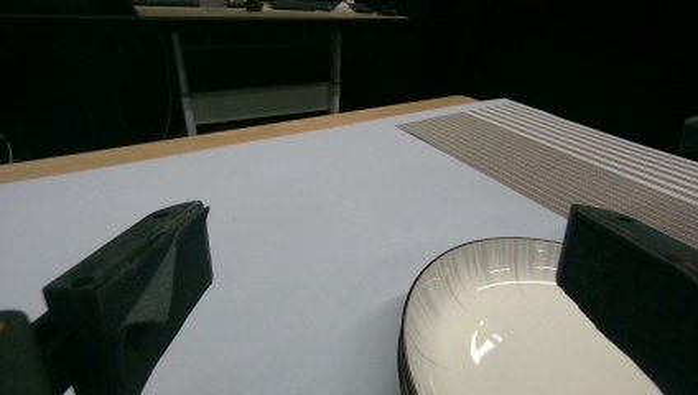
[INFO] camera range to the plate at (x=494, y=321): 0.223 meters
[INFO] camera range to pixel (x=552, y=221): 0.343 meters
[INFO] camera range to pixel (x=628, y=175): 0.433 meters
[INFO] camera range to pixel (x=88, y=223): 0.301 meters
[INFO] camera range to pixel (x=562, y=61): 0.954 meters
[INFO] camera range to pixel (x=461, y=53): 1.336 meters
